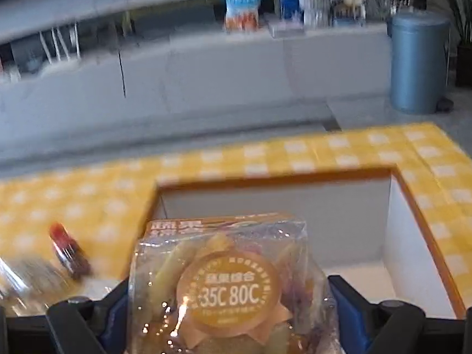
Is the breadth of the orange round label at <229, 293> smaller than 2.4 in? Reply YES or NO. YES.
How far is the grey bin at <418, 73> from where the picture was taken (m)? 1.463 m.
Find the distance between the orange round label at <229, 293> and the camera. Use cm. 11.1 cm.
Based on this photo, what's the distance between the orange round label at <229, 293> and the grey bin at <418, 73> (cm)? 159.7 cm.
